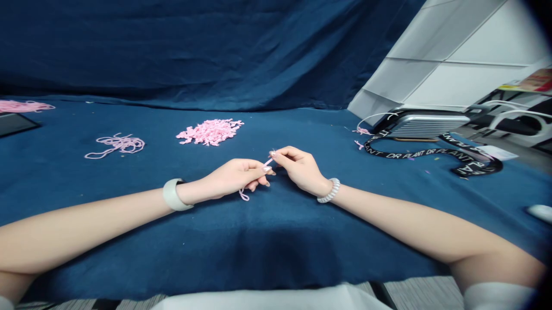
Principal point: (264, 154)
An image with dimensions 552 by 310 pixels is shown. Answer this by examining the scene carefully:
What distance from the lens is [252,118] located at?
1.724 ft

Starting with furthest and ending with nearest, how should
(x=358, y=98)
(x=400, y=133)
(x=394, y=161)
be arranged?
(x=358, y=98)
(x=400, y=133)
(x=394, y=161)

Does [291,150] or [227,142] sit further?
[227,142]

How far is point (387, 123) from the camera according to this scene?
1.370ft

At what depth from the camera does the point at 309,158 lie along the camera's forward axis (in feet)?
0.79

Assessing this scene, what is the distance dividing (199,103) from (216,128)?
0.912 feet

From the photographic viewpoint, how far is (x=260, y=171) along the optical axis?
226 mm

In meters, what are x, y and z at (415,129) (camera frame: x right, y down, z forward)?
(0.456, -0.102, 0.410)

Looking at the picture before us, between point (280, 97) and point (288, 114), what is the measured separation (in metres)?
0.10

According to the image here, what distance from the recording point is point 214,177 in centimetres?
19.8

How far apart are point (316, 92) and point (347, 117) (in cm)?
20.2

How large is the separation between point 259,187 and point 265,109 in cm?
47.2

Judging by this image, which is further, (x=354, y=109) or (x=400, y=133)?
(x=354, y=109)

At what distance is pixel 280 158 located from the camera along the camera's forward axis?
23.8 cm

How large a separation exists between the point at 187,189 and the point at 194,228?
85 mm

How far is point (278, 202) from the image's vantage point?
24.4 cm

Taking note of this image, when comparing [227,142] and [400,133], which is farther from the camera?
[400,133]

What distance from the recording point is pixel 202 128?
39.5 cm

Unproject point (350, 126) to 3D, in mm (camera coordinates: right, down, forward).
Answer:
(329, -142, 521)

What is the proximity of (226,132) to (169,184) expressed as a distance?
253 millimetres

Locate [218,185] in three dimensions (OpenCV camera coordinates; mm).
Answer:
(-66, 58, 191)

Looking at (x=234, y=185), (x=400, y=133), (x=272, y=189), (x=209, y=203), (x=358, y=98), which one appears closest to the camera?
(x=234, y=185)

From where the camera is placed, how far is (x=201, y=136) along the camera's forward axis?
0.37 metres
